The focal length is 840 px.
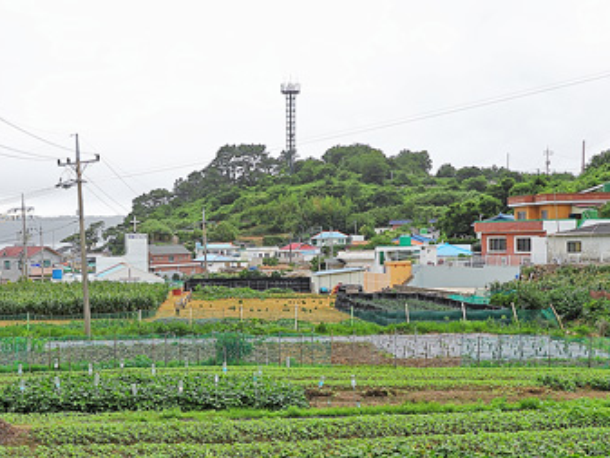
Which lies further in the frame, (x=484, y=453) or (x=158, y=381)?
(x=158, y=381)

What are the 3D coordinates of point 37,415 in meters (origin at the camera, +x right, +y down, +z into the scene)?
(-7.26, 5.08, 21.70)

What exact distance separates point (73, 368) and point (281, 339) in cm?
1013

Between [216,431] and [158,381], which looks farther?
[158,381]

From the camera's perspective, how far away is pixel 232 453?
49.6ft

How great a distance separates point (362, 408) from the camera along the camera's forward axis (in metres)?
23.6

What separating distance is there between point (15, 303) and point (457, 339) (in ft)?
90.2

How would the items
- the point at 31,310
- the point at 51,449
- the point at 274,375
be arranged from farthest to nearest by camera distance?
the point at 31,310
the point at 274,375
the point at 51,449

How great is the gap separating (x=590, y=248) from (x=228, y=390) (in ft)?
153

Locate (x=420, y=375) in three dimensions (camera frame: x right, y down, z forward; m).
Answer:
(4.01, 5.24, 30.44)

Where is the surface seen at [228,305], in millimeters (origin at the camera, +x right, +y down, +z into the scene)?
(-5744, 5733, 62301)

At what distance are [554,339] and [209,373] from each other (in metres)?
17.0

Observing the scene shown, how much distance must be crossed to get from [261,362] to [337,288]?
3848 cm

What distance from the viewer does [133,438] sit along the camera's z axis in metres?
18.0

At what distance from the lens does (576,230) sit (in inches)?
2593

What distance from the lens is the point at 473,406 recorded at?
24.7m

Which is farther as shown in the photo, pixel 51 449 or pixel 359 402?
pixel 359 402

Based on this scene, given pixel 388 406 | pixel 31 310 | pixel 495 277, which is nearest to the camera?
pixel 388 406

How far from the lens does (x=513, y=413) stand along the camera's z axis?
2303 cm

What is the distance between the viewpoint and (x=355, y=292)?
63780 millimetres

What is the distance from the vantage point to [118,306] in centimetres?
5434

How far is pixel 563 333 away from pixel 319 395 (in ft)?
60.2

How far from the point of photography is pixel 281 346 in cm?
3436
